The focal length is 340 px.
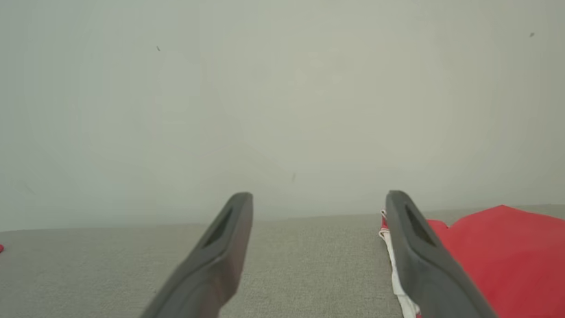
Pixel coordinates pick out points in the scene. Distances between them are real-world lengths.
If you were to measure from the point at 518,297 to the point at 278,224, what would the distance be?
28.0 cm

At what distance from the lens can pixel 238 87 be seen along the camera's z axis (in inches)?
21.74

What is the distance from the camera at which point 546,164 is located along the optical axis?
1.545 feet

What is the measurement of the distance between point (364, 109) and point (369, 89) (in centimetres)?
3.3

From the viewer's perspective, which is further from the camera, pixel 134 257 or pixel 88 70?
pixel 88 70

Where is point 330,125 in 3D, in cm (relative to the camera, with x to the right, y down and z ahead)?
(7.9, -5.4, 53.8)

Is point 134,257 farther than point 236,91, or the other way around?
point 236,91

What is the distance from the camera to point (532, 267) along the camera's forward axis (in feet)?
0.787

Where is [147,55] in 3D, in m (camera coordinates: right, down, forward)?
(-0.213, -0.166, 0.571)

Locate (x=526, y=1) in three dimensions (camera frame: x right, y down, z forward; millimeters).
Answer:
(321, -211, 403)

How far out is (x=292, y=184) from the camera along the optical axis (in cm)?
59.3

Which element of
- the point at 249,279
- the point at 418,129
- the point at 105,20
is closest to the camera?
the point at 249,279

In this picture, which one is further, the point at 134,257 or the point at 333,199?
the point at 333,199

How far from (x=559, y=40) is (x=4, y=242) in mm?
850

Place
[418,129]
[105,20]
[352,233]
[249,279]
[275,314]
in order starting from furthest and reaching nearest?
[105,20] > [418,129] > [352,233] > [249,279] > [275,314]

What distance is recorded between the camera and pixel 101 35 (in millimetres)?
580

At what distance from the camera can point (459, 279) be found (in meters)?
0.069

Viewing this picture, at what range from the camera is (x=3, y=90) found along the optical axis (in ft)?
2.180

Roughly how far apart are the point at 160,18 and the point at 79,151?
0.302 m

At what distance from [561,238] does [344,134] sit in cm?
32.7

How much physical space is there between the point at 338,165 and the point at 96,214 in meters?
0.492

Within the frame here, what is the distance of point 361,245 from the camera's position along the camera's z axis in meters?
0.359

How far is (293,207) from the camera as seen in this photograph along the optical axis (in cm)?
60.8
